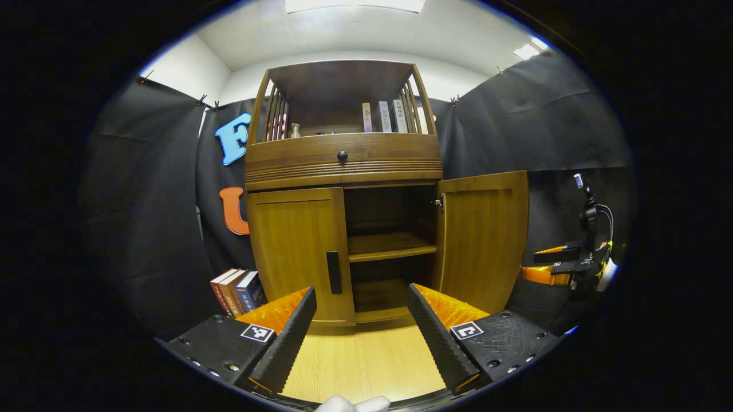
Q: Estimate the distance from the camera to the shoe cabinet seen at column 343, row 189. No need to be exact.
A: Approximately 44 cm.
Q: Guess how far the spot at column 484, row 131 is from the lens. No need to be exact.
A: Approximately 87 cm.
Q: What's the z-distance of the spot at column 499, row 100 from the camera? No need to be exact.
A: Approximately 66 cm.
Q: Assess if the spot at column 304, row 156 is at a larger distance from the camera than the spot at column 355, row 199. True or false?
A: False.
